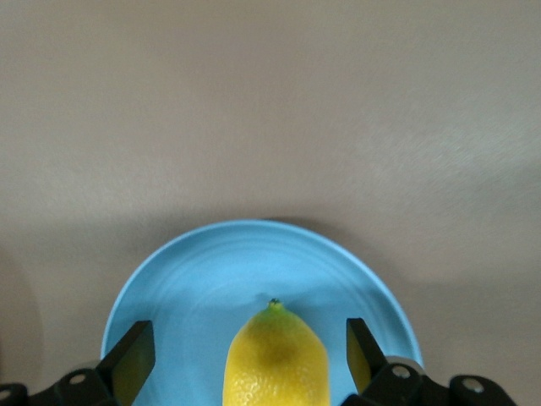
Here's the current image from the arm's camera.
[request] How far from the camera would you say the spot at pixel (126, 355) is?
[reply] 120 mm
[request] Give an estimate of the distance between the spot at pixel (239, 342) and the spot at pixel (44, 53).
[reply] 247 mm
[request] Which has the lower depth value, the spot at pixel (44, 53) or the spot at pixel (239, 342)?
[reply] The spot at pixel (239, 342)
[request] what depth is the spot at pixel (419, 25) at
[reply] 200 mm
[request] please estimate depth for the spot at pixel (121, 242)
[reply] 232 mm
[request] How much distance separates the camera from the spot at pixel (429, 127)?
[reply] 200 mm
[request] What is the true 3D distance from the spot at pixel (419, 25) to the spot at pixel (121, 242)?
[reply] 244 mm
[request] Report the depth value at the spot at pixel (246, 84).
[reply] 217 mm
